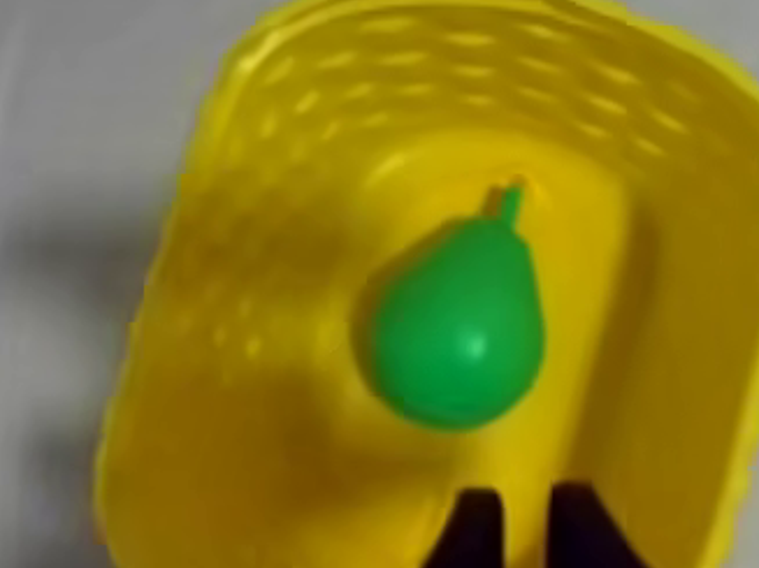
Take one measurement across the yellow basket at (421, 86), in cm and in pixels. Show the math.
Actual span ≈ 19.4 cm
Edge pixels: (151, 266), (757, 426)
Span in pixels = √((757 − 151)² + (426 − 266)²) = 627 px
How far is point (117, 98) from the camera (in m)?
0.395
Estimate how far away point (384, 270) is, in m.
0.365
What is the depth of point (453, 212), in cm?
37.6
